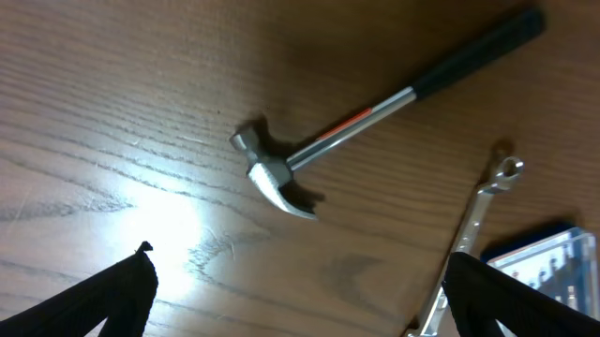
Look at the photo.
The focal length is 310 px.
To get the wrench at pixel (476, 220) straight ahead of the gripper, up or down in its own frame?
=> Down
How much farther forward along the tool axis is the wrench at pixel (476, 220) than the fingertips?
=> 102 mm
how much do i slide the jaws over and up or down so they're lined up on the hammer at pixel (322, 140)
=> Right: 14 mm; up: 12 mm
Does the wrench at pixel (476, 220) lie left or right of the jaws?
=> Right
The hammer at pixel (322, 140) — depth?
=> 177 mm
